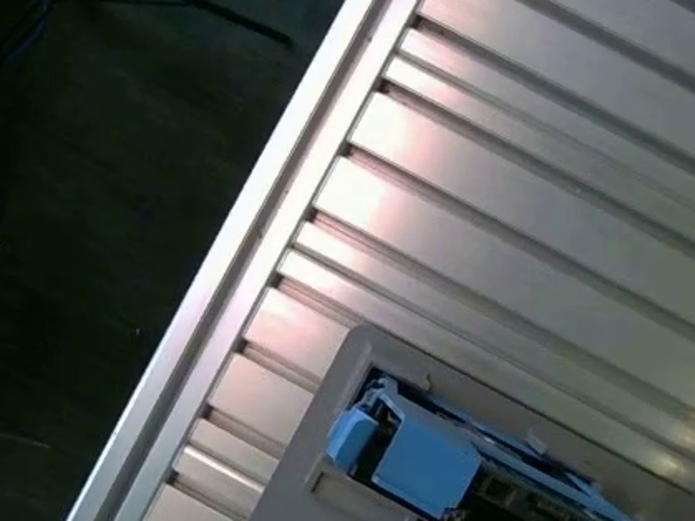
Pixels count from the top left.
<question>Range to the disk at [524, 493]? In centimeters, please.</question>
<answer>19 centimeters</answer>
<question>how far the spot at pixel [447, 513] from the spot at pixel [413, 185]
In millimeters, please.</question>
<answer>207 millimeters</answer>
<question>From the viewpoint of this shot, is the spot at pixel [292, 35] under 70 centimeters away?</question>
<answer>no</answer>
